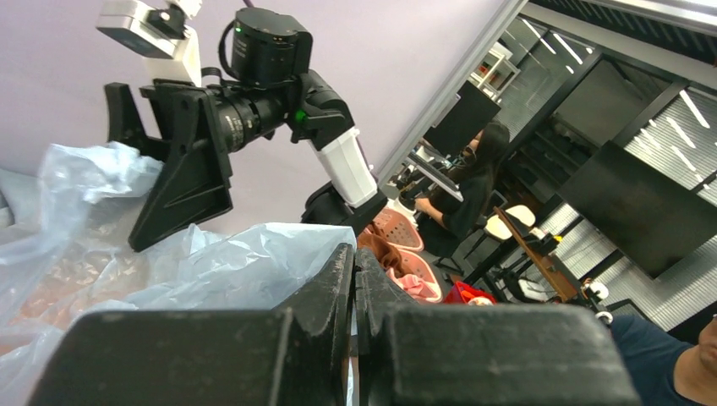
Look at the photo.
Q1. The surface at x=60, y=76: less than 1m from camera?
A: No
B: Yes
A1. B

Q2. Estimate the distance between the camera and the surface at x=545, y=101.
A: 6.8m
B: 2.2m
C: 4.7m
D: 3.2m
A2. C

Q3. If you measured straight from the surface at x=462, y=300 to the surface at x=608, y=267 with a ruler, what would you get?
A: 0.4m
B: 1.8m
C: 0.9m
A3. B

